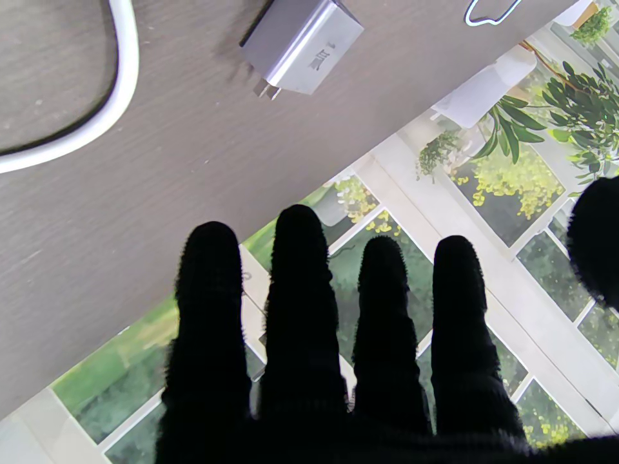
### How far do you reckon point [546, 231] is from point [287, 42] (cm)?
Around 64.0 centimetres, point to point.

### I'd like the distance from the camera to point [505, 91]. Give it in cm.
64.5 centimetres or so.

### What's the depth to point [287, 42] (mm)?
Its depth is about 183 millimetres.

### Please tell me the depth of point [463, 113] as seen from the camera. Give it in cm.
62.6 centimetres from the camera.

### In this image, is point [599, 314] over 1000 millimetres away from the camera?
no

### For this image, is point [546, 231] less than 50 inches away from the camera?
yes

